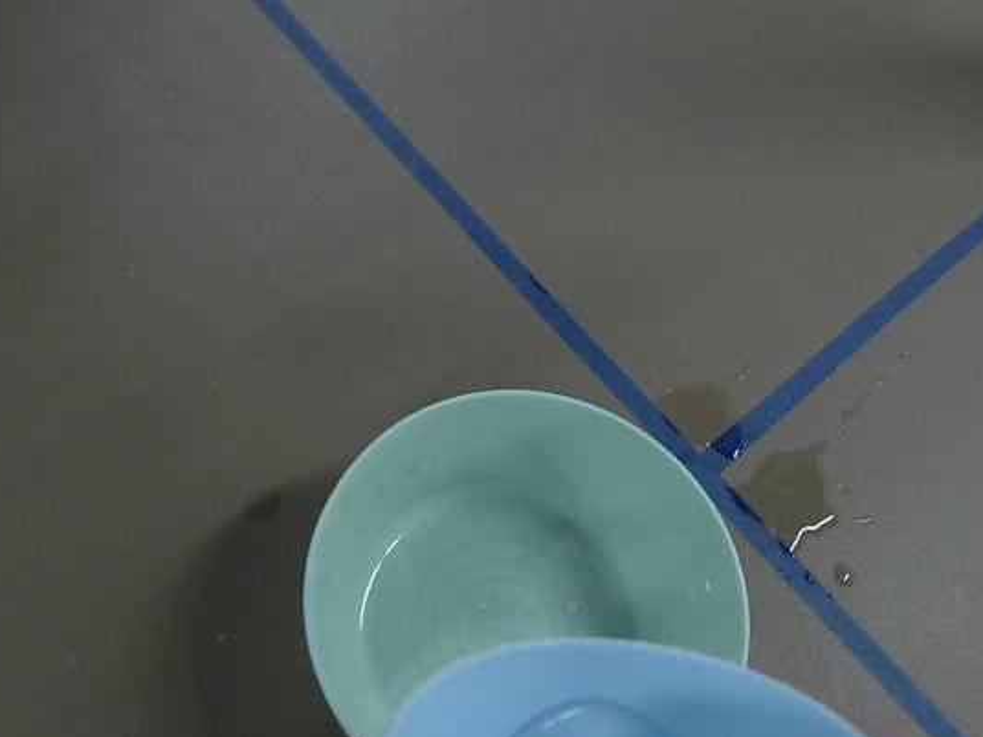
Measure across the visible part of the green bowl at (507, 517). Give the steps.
Actual span ≈ 11.8 cm
Edges: (305, 604), (711, 502)
Apparent span = √((711 - 305)² + (604 - 502)²) = 419 px
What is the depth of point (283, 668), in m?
0.245
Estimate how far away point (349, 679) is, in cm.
22.9
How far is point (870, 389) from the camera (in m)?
0.344
